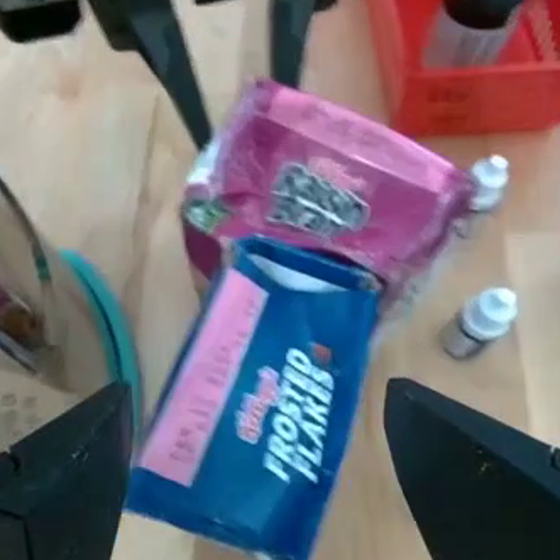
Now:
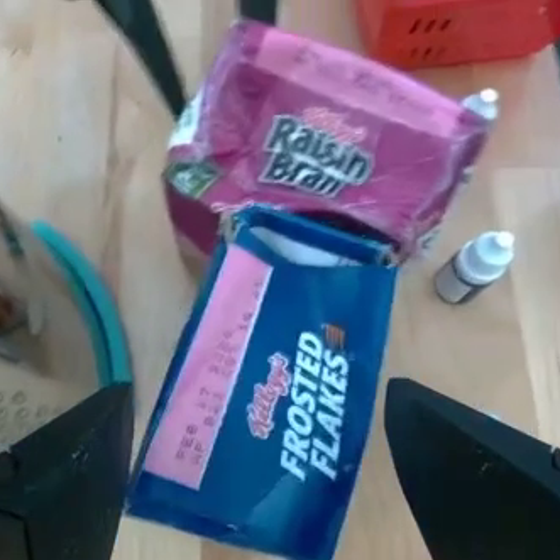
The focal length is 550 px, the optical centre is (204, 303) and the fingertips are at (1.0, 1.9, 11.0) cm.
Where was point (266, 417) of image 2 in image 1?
[256, 424]
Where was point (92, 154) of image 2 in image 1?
[125, 193]
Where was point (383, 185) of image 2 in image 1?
[377, 230]
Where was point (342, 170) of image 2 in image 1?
[342, 215]
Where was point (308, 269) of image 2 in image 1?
[299, 294]
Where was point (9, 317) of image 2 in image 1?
[33, 331]
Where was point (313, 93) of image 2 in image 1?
[319, 146]
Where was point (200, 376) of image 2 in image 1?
[197, 385]
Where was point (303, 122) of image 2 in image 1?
[308, 170]
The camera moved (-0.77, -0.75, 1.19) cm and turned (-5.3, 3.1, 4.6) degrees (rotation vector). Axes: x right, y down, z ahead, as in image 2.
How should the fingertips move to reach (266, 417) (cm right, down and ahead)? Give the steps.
In image 1: (256, 424)
Lens distortion: small
With the camera's turn undone = (256, 424) rotated by (5.3, -3.1, -4.6) degrees = (233, 368)
Disparity in y = 368 - 417 = -49 px
Pixels from centre = 368 - 303 = 65 px
Depth = (focal length * move down - pixels from centre * move ahead) / disparity = (550 * (-0.75) - 65 * 1.19) / (-49) = (-412.5 - 77.35) / (-49) = -489.85 / (-49) = 10.0 cm
Right of the camera = (x - centre x) * depth / focal length = (266 - 204) * 10.0 / 550 = 1.1 cm
Down from the camera = (y - centre y) * depth / focal length = (417 - 303) * 10.0 / 550 = 2.1 cm
From the fingertips = (right, down, depth) - fingertips = (1.1, 2.1, 10.0) - (1.0, 1.9, 11.0) = (0.1, 0.2, -1.0) cm
If I closed now, would that point be between the fingertips? yes
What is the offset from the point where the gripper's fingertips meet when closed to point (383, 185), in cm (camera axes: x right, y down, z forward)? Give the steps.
In image 1: (377, 230)
Lens distortion: small
With the camera's turn undone = (377, 230) rotated by (5.3, -3.1, -4.6) degrees = (339, 166)
Disparity in x = 339 - 383 = -44 px
Pixels from centre = 339 - 204 = 135 px
Depth = (focal length * move right - pixels from centre * move ahead) / disparity = (550 * (-0.77) - 135 * 1.19) / (-44) = (-423.5 - 160.65) / (-44) = -584.15 / (-44) = 13.3 cm
Right of the camera = (x - centre x) * depth / focal length = (383 - 204) * 13.3 / 550 = 4.3 cm
Down from the camera = (y - centre y) * depth / focal length = (185 - 303) * 13.3 / 550 = -2.9 cm
From the fingertips = (right, down, depth) - fingertips = (4.3, -2.9, 13.3) - (1.0, 1.9, 11.0) = (3.3, -4.8, 2.3) cm
If I closed now, would that point be between the fingertips? no
